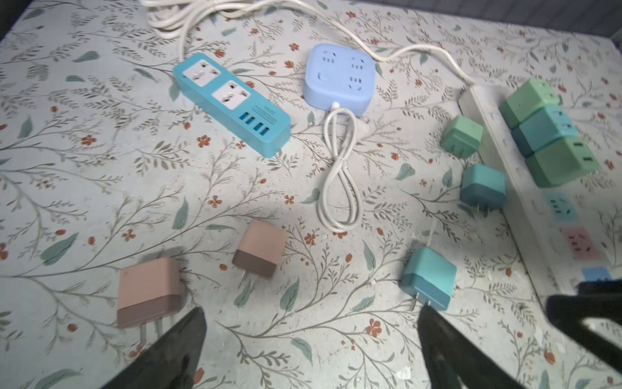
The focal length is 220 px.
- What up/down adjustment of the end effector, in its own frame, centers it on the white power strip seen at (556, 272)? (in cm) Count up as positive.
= -8.6
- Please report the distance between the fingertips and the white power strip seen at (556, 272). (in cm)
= 29.8
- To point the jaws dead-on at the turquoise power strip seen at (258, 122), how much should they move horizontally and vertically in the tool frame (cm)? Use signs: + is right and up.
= (-6.0, 4.3)
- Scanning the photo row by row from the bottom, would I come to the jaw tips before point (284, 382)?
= no
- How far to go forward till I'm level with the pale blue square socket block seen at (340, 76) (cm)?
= 27.9
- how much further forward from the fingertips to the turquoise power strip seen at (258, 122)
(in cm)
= 20.5
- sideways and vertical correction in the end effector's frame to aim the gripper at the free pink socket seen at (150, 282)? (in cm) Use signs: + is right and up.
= (-13.7, -5.9)
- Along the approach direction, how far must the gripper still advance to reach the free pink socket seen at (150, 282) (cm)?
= 7.6
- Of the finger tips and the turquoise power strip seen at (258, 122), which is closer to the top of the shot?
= the turquoise power strip seen at (258, 122)
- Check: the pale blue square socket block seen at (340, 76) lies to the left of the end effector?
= no
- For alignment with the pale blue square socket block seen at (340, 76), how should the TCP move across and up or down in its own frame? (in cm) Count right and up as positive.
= (4.4, 8.9)
